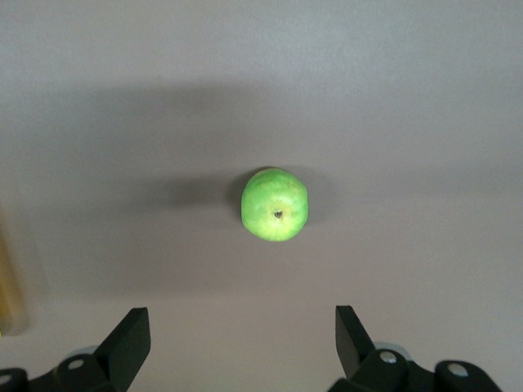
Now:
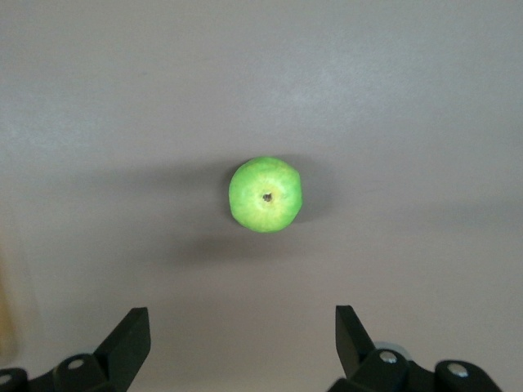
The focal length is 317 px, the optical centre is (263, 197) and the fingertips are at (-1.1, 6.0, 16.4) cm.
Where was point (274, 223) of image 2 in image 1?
[282, 236]
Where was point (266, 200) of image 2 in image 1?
[277, 217]
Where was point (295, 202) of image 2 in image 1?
[303, 219]
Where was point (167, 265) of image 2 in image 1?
[174, 265]
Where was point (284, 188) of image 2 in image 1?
[295, 207]
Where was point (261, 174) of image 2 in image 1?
[274, 194]
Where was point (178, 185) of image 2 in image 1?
[192, 193]
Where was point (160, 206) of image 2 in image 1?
[173, 212]
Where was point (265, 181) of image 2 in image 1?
[278, 201]
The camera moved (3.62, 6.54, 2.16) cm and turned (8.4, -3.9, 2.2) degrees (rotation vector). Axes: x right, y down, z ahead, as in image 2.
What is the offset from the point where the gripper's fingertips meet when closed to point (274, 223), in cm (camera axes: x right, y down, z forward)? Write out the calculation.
Match in image 1: (282, 236)
Lens distortion: small
With the camera's turn undone = (282, 236) rotated by (-8.4, 3.9, -2.2) degrees = (307, 284)
Disparity in y = 284 - 223 = 61 px
Pixels from centre = 284 - 197 = 87 px
Depth = (focal length × move down - pixels from centre × move ahead) / disparity = (317 × 6.54 - 87 × 2.16) / 61 = (2073.18 - 187.92) / 61 = 1885.26 / 61 = 30.9 cm
Right of the camera = (x - centre x) × depth / focal length = (274 - 263) × 30.9 / 317 = 1.1 cm
Down from the camera = (y - centre y) × depth / focal length = (223 - 197) × 30.9 / 317 = 2.5 cm
Offset = (right, down, depth) - fingertips = (1.1, 2.5, 30.9) - (-1.1, 6.0, 16.4) = (2.2, -3.5, 14.5) cm
Between the fingers? no
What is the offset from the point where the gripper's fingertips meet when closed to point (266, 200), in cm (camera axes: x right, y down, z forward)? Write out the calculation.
Match in image 1: (277, 217)
Lens distortion: small
With the camera's turn undone = (277, 217) rotated by (-8.4, 3.9, -2.2) degrees = (301, 264)
Disparity in y = 264 - 200 = 64 px
Pixels from centre = 264 - 197 = 67 px
Depth = (focal length × move down - pixels from centre × move ahead) / disparity = (317 × 6.54 - 67 × 2.16) / 64 = (2073.18 - 144.72) / 64 = 1928.46 / 64 = 30.1 cm
Right of the camera = (x - centre x) × depth / focal length = (266 - 263) × 30.1 / 317 = 0.3 cm
Down from the camera = (y - centre y) × depth / focal length = (200 - 197) × 30.1 / 317 = 0.3 cm
Offset = (right, down, depth) - fingertips = (0.3, 0.3, 30.1) - (-1.1, 6.0, 16.4) = (1.4, -5.7, 13.7) cm
Between the fingers? no
